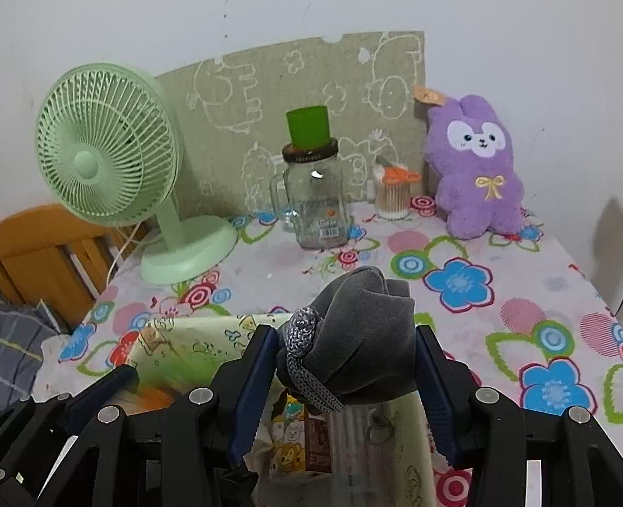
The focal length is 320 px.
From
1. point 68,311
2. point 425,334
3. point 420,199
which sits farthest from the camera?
point 68,311

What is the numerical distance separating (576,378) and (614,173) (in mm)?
570

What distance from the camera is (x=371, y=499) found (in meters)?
0.167

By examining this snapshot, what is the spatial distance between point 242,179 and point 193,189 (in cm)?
10.0

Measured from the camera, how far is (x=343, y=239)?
44.2cm

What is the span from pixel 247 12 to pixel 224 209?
35.4cm

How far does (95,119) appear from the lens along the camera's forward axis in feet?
0.888

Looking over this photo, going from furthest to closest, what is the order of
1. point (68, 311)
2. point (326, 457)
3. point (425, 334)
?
point (68, 311) → point (326, 457) → point (425, 334)

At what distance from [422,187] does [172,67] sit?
1.578 ft

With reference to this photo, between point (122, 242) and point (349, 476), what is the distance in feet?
2.014

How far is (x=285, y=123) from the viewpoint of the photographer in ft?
1.617

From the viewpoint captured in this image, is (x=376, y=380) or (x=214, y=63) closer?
(x=376, y=380)

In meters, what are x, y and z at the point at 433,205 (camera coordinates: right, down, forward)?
(0.199, -0.080, 0.502)

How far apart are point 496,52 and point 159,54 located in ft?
1.824

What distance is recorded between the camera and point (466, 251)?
391mm

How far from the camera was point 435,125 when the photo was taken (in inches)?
16.48

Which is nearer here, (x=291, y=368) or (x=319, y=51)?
(x=291, y=368)

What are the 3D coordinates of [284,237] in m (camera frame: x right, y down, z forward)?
(-0.042, -0.024, 0.497)

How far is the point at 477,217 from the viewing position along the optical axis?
0.388 meters

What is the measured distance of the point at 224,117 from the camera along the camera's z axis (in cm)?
49.2

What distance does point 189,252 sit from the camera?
1.539 feet

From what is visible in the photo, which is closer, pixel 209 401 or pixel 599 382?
pixel 209 401

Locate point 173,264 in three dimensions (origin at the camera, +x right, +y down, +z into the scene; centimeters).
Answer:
(-20.7, 1.6, 45.3)
